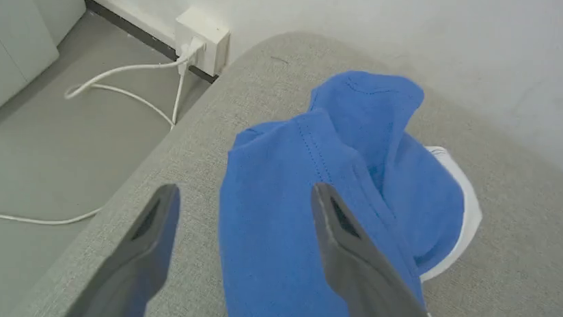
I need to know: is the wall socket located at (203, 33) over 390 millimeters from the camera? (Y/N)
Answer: Y
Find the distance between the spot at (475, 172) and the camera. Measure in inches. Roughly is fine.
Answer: approx. 13 inches
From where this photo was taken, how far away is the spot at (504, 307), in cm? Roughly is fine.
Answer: approx. 27 centimeters
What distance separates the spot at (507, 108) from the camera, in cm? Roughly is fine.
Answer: approx. 47 centimeters
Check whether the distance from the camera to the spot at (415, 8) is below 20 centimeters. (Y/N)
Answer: N
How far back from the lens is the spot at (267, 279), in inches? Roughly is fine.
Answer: approx. 8 inches
